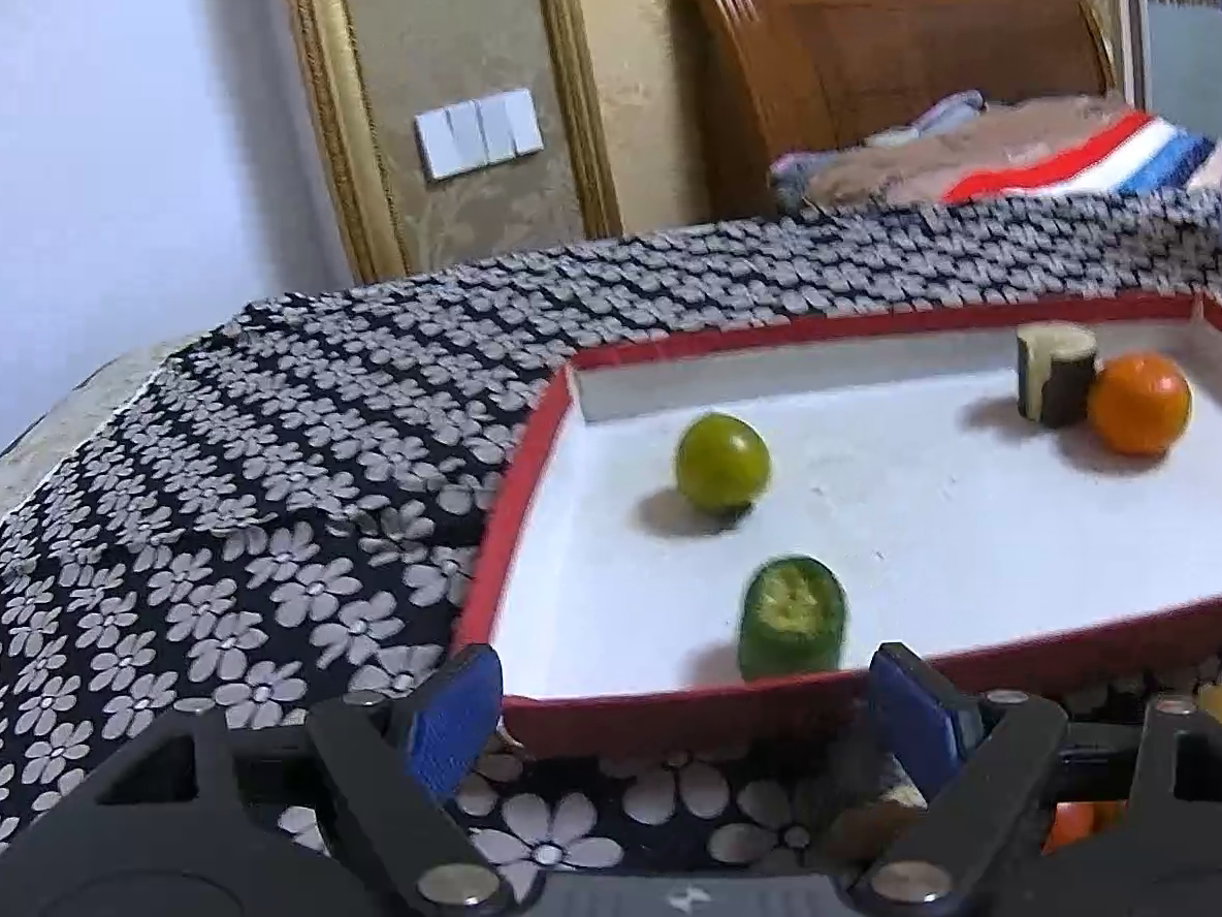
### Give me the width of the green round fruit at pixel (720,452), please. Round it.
around 3 centimetres

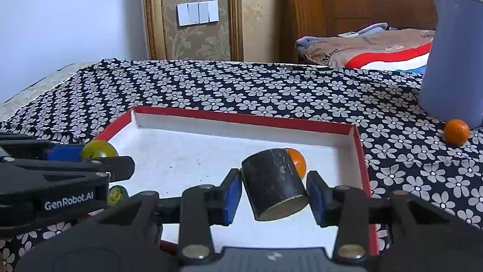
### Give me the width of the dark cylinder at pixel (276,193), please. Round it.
around 3 centimetres

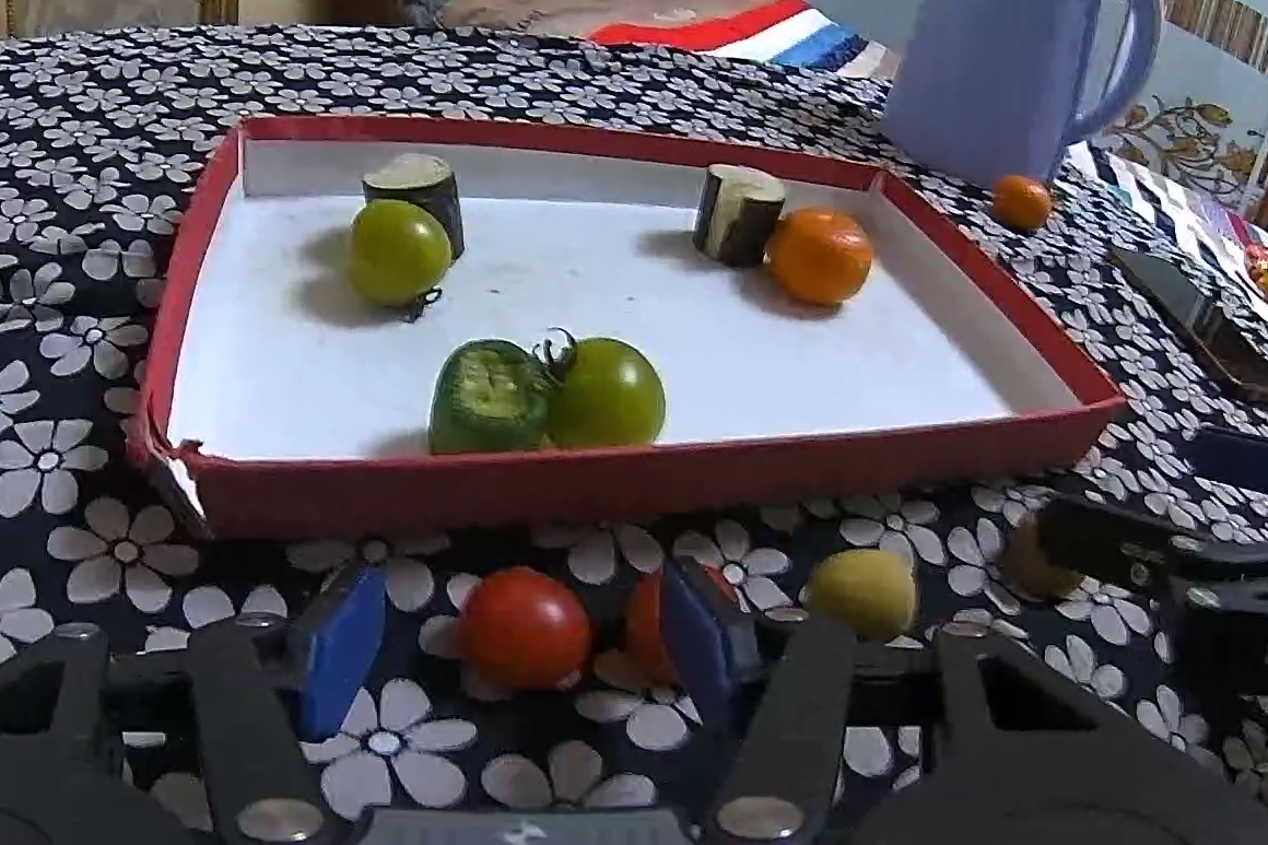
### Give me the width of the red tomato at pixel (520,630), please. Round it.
around 3 centimetres

